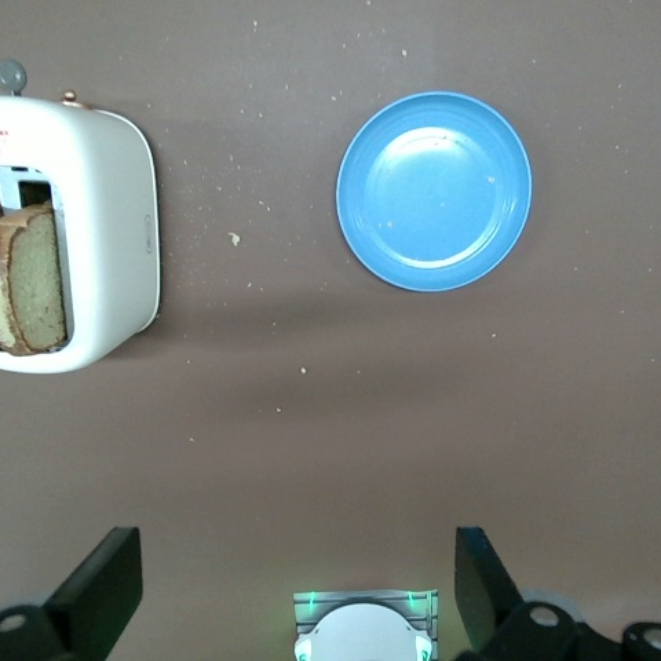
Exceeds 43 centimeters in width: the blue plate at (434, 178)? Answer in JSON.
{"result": false}
